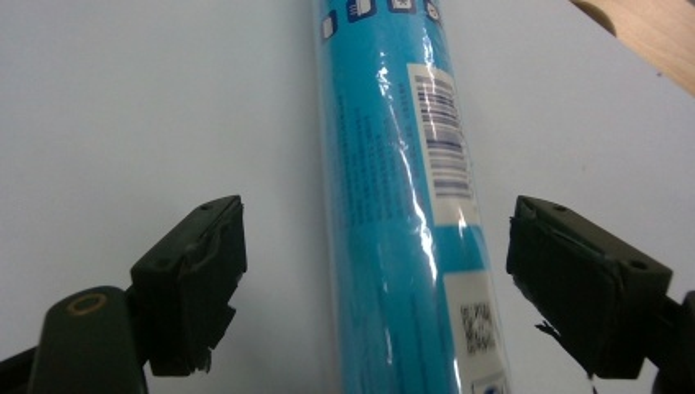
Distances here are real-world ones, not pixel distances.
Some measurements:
Q: distance between point (90, 68) and point (271, 258)?
=> 5 inches
Please tell me the depth of point (364, 296) as seen from the camera.
=> 4 inches
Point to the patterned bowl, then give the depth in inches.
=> I don't see a patterned bowl.
At which pixel can you see the long blue plastic-wrapped tube, and how far away, in inches?
=> (394, 204), 5 inches
